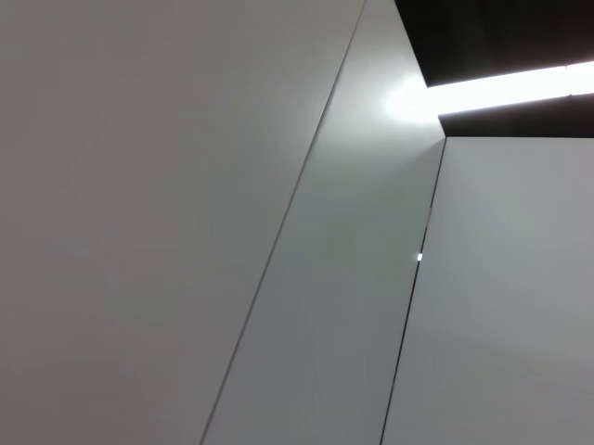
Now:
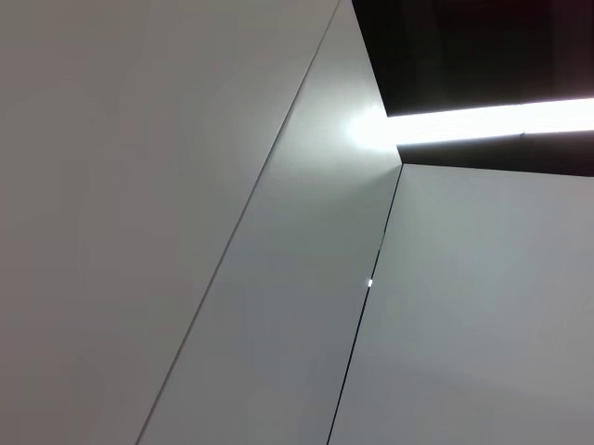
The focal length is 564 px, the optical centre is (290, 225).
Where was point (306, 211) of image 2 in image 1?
[351, 192]
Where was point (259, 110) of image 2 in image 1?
[300, 97]
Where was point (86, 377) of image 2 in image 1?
[157, 360]
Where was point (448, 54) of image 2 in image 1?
[489, 18]
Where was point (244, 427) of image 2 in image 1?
[304, 403]
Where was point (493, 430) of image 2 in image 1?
[551, 398]
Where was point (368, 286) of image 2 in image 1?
[418, 259]
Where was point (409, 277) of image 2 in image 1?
[459, 251]
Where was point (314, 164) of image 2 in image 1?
[356, 145]
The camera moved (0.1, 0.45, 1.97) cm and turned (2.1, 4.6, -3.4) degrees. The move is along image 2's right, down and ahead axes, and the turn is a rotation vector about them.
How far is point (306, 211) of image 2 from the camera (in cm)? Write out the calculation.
Match in image 1: (351, 192)
Lens distortion: small
With the camera's turn undone = (351, 192) rotated by (-2.1, -4.6, 3.4) degrees = (307, 215)
Disparity in y = 215 - 211 = 4 px, too small to triangulate
Depth by eye ~ 76.2 cm
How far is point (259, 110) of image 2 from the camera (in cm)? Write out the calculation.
Match in image 1: (300, 97)
Lens distortion: small
With the camera's turn undone = (300, 97) rotated by (-2.1, -4.6, 3.4) degrees = (262, 118)
Disparity in y = 118 - 110 = 8 px, too small to triangulate
Depth by eye ~ 62.8 cm
